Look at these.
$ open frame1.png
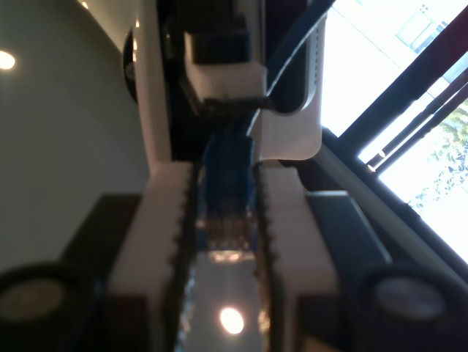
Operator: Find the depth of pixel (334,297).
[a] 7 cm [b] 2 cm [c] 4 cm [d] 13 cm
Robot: a
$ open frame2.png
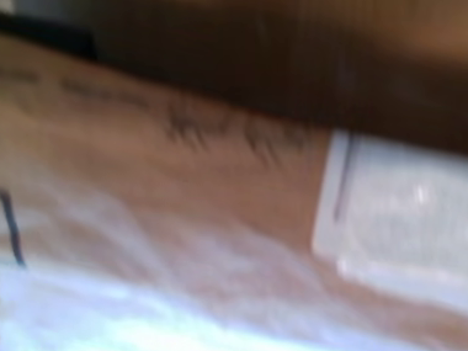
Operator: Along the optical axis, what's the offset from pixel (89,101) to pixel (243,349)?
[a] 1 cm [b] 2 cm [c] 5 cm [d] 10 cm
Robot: c
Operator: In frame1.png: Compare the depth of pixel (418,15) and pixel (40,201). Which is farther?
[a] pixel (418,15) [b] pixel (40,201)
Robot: a
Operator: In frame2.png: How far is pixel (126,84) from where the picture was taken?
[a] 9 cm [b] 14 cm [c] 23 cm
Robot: c
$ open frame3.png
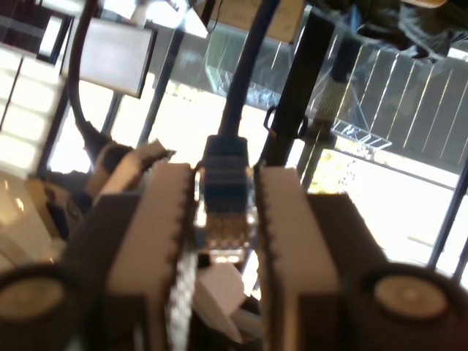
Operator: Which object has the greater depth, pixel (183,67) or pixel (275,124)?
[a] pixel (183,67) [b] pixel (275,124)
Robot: a
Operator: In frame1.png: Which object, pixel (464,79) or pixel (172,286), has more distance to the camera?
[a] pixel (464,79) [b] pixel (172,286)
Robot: a
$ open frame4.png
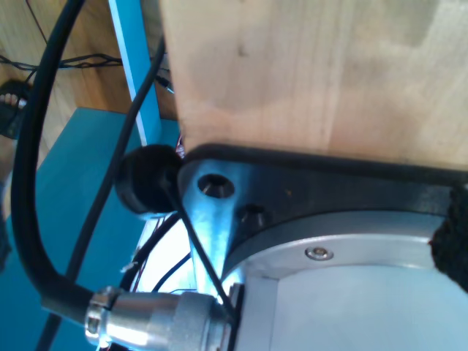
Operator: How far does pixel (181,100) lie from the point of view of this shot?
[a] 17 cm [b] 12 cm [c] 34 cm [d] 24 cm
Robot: b
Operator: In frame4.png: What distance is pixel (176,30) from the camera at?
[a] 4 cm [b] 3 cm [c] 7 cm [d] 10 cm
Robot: d
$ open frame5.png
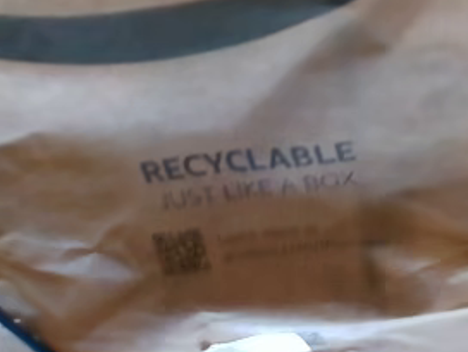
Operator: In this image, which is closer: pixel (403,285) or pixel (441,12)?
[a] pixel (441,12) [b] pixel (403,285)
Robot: a
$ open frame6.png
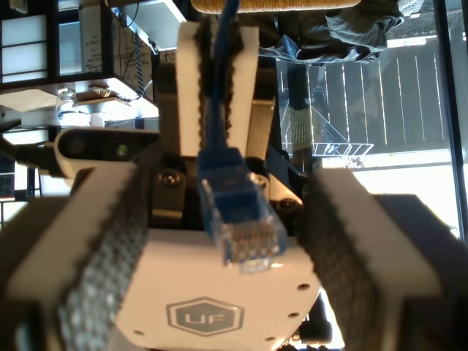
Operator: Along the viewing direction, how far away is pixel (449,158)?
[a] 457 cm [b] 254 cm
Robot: b
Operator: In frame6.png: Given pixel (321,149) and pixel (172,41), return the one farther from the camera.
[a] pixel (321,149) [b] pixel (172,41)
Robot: a
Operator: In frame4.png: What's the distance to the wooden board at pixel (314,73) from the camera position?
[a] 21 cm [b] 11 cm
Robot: b
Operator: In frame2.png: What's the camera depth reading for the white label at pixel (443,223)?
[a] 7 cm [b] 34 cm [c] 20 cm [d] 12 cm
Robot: c
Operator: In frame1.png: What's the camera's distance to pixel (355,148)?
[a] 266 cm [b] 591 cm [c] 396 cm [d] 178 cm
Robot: a
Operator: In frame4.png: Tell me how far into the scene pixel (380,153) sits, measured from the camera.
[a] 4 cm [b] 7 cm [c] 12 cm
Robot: c
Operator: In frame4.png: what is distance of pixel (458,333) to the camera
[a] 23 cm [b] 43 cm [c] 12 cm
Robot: c
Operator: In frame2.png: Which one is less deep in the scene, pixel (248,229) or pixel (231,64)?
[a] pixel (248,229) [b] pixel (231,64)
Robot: a
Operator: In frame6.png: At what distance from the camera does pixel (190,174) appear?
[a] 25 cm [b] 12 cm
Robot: b
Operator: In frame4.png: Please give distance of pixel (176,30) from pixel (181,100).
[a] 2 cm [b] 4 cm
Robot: a
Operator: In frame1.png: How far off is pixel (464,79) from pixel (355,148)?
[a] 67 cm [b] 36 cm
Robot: a
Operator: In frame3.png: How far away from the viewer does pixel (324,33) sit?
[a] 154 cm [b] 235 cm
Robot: b
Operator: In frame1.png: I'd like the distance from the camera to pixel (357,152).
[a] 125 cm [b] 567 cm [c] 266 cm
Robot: c
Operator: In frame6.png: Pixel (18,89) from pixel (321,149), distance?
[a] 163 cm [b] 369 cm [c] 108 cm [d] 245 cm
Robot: a
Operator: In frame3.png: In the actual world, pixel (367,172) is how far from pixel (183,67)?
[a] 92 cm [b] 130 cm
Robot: b
